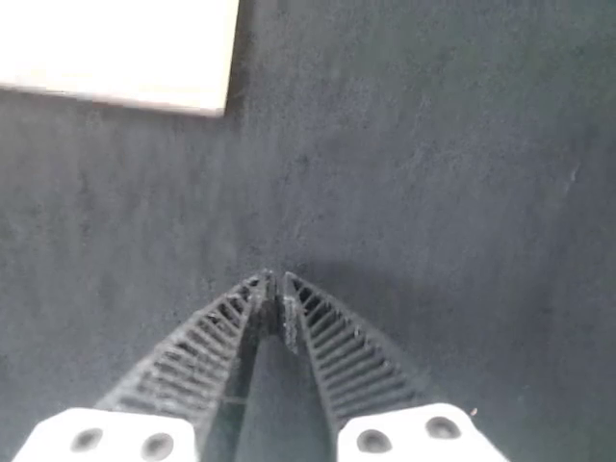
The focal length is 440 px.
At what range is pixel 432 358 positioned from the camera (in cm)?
15.8

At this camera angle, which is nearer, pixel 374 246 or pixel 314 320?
pixel 314 320

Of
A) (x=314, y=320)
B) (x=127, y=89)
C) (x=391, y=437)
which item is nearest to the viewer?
(x=391, y=437)

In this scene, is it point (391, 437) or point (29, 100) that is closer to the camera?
point (391, 437)

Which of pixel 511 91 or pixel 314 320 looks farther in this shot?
pixel 511 91

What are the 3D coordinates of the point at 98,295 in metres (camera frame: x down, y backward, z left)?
(0.025, -0.154, 0.071)

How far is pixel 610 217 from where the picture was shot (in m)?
0.148

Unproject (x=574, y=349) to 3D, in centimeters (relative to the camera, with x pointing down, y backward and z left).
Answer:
(4.4, -15.5, -9.6)

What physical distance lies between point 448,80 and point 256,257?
0.296ft

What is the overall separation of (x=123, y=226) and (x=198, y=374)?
8.1 centimetres

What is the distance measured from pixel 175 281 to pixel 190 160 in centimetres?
4.3

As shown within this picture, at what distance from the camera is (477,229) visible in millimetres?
153

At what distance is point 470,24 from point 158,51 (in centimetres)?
10.3

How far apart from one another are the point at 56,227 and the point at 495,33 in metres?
0.162

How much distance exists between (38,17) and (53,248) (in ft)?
0.248

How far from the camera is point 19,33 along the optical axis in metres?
0.140

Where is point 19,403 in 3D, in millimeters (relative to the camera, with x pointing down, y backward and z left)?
(64, -156, 101)

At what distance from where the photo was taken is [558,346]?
0.155m

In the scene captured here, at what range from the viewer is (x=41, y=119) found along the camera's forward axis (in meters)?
0.147

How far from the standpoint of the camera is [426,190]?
15.3 centimetres

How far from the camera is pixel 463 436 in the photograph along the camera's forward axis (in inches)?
2.92

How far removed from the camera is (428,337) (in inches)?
6.17

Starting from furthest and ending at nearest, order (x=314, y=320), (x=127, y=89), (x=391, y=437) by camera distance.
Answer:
1. (x=127, y=89)
2. (x=314, y=320)
3. (x=391, y=437)
